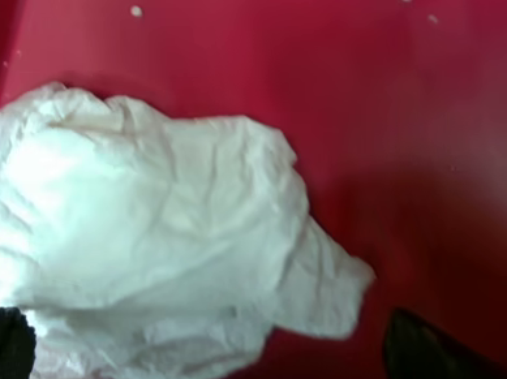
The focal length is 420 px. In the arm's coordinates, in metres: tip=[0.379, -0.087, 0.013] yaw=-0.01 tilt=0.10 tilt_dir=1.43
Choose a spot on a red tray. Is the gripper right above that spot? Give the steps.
Red tray: pixel (439, 97)
Going straight down, the gripper lands at: (203, 318)
Gap right in the picture ≈ 0.055 m
Gap up in the picture ≈ 0.050 m
Picture right, in the arm's axes = (cos(yaw), sin(yaw)) = (cos(-0.01), sin(-0.01)) = (1.000, -0.010)
Picture up, in the arm's axes = (-sin(yaw), cos(yaw)) = (0.010, 1.000)
Move = gap right × picture right + gap up × picture up = 0.055 × (1.000, -0.010) + 0.050 × (0.010, 1.000) = (0.056, 0.049) m
New position = tip + move = (0.379, -0.087) + (0.056, 0.049) = (0.435, -0.038) m
Length of the move = √(0.056² + 0.049²) = 0.074 m
Lined up (within 0.02 m)? 0.074 ≥ 0.02, so no
